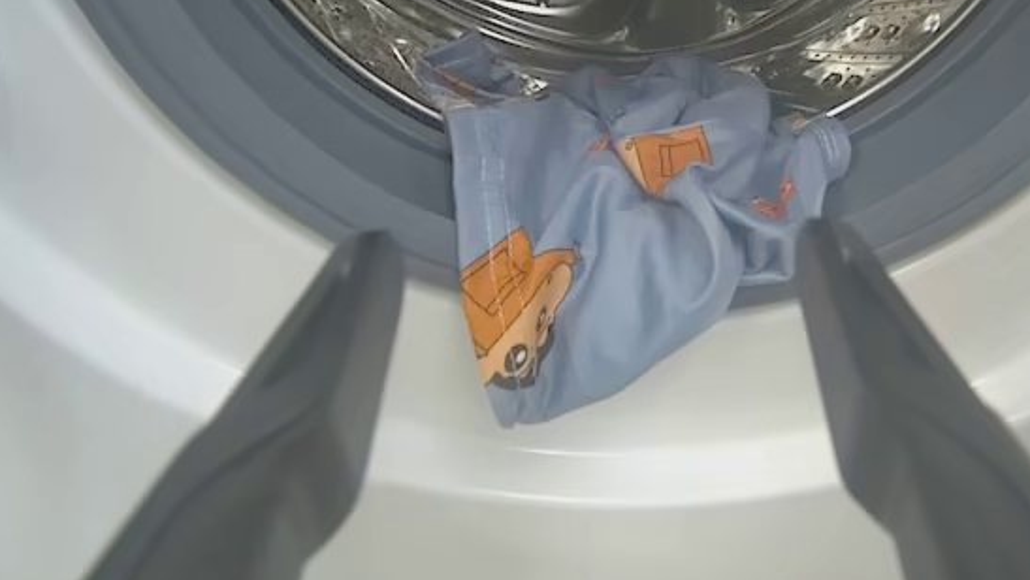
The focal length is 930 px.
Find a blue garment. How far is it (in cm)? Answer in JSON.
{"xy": [637, 187], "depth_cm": 31.5}
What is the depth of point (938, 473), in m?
0.074
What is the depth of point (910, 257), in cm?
31.6
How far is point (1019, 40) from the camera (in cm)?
29.2
